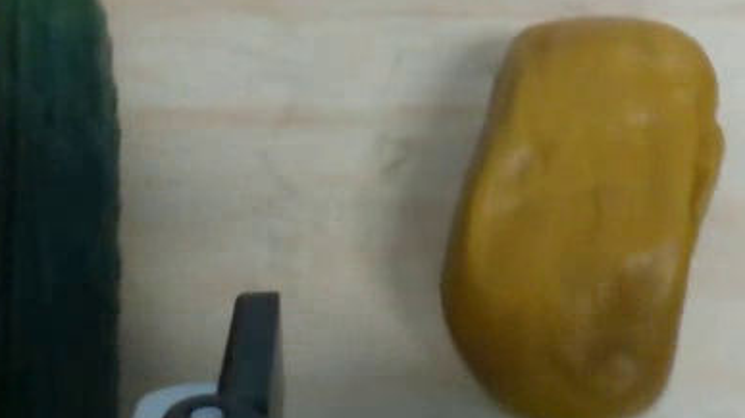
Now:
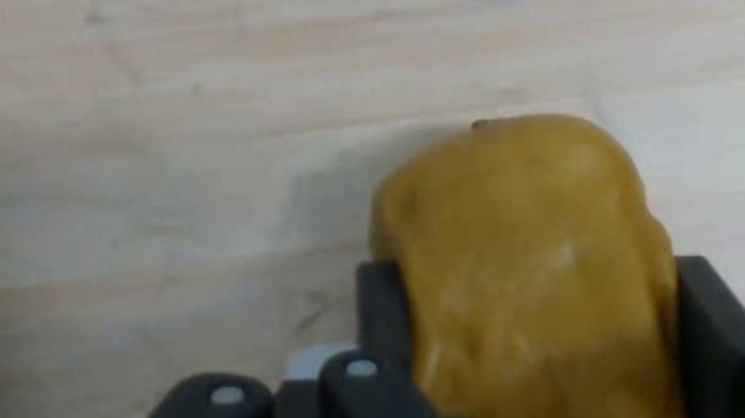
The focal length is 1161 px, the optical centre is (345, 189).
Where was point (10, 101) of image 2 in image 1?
out of view
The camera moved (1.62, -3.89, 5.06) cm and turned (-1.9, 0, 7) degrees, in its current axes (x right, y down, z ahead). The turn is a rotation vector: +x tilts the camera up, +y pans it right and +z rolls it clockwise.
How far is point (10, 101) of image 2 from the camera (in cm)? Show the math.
Same point in image 1: out of view, so can't triangulate
Depth: about 21.0 cm
